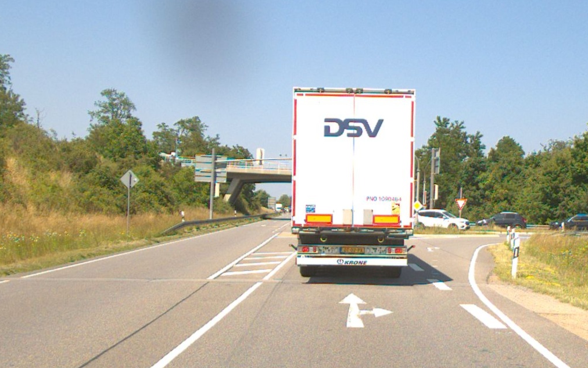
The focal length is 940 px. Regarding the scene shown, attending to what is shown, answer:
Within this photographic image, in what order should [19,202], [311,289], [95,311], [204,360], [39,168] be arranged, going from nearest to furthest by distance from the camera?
[204,360]
[95,311]
[311,289]
[19,202]
[39,168]

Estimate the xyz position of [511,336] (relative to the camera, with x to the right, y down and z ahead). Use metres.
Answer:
(2.73, 1.82, 11.55)

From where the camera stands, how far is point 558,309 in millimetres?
14829

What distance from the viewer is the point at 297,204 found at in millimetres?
19543

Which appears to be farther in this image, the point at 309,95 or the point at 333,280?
the point at 333,280

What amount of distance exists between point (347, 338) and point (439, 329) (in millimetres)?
1554

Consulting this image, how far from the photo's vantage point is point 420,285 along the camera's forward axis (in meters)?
19.7

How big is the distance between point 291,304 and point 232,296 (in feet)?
5.75

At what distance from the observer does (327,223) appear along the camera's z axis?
19406 mm

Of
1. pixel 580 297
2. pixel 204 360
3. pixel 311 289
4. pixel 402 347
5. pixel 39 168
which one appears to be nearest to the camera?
pixel 204 360

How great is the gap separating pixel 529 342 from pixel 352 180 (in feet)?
29.9

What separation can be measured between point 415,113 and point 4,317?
925 cm

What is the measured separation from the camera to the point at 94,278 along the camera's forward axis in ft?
70.7

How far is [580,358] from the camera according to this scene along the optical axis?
965 cm

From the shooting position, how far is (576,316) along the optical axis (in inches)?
563

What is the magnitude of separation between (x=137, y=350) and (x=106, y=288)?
8185 mm

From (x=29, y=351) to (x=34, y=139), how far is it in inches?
2189

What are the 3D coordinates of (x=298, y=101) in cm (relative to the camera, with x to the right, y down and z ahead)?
(10, -164, 1965)

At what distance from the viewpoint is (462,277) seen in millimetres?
22271

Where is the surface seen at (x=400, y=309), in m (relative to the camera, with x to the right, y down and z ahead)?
(1.69, 1.90, 14.82)

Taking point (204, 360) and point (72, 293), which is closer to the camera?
point (204, 360)

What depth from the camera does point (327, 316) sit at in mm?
13651

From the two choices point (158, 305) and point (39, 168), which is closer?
point (158, 305)
